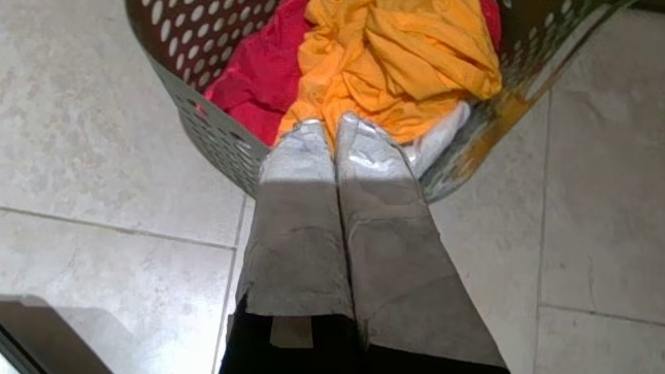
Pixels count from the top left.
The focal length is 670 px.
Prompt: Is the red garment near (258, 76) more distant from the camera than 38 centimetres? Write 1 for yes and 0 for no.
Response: 1

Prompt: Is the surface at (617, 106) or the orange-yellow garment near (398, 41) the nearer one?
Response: the orange-yellow garment near (398, 41)

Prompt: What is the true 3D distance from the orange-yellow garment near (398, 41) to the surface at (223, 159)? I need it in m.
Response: 0.197 metres

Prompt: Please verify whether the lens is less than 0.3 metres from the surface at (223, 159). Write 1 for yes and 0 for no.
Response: 0

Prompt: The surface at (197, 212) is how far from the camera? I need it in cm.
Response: 73.0 centimetres

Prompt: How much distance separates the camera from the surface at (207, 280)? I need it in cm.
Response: 71.2 centimetres

